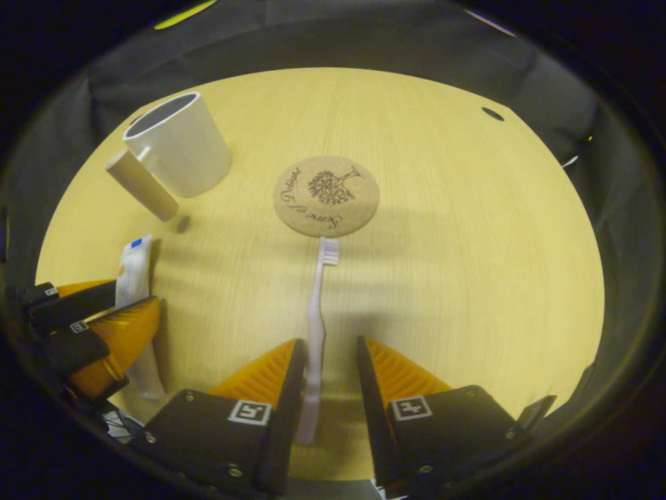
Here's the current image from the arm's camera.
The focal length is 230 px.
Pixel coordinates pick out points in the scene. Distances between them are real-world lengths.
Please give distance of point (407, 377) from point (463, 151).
about 28.3cm
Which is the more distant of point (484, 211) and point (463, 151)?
point (463, 151)
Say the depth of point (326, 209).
about 17.8cm
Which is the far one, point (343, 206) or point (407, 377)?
point (343, 206)
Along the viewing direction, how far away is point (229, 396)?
about 7.0cm
